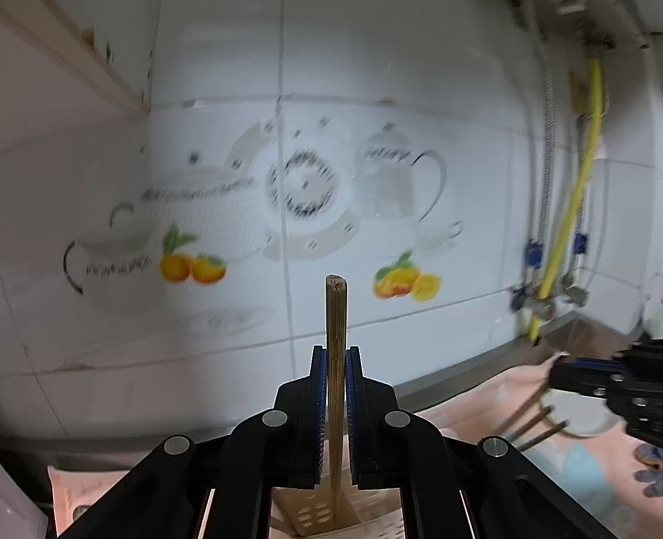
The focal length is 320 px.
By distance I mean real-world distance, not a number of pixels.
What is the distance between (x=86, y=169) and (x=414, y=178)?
13.44 inches

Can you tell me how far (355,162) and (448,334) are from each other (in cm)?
27.8

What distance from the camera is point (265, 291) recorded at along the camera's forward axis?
315mm

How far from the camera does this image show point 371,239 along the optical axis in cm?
34.3

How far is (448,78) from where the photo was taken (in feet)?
1.047

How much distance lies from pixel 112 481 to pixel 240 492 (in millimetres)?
395

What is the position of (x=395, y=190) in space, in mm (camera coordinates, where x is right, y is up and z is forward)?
(70, 86, 336)

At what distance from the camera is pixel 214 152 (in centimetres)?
26.0

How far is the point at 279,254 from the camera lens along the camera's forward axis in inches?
12.22

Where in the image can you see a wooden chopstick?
(336, 335)

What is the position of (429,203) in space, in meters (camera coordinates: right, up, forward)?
(0.115, 0.078, 0.357)

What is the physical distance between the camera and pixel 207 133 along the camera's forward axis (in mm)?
252

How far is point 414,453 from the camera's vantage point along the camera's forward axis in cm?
6.5

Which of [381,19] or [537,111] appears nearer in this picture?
[381,19]

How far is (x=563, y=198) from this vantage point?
0.458 m

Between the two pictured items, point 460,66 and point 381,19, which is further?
point 460,66

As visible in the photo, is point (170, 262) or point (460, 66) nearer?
point (170, 262)

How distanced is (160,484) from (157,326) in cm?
27.0
